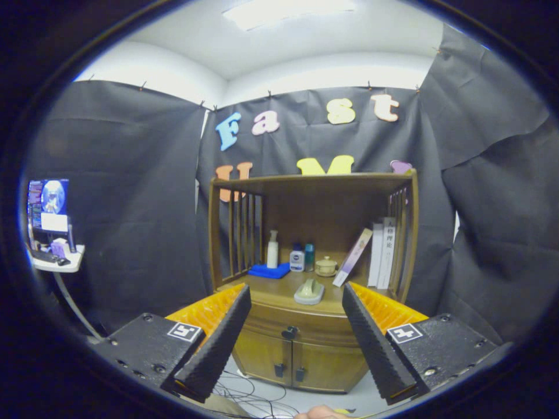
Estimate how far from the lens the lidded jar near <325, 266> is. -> Roughly 664 mm
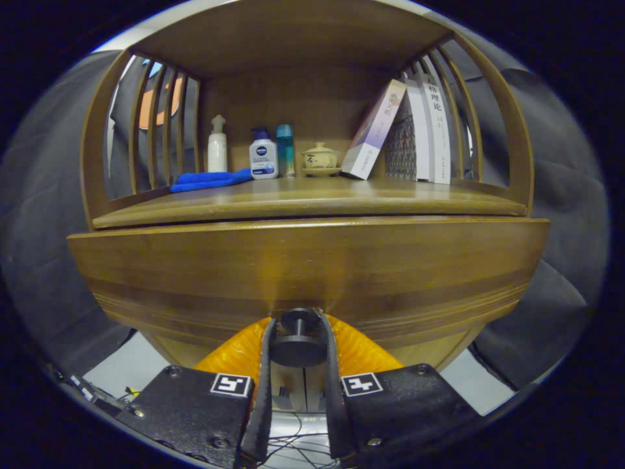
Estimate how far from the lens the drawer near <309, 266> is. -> Roughly 151 mm
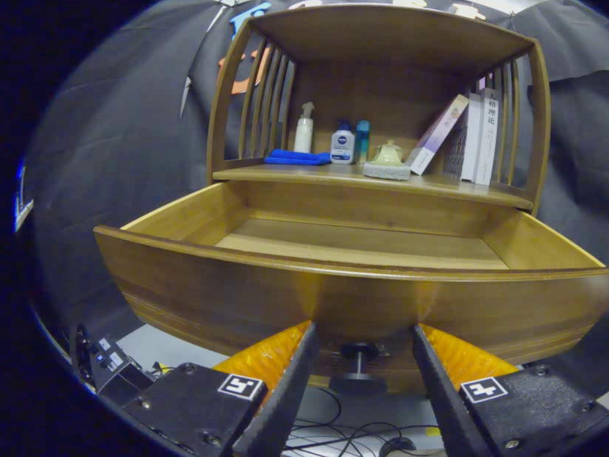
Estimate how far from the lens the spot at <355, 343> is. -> Roughly 133 mm
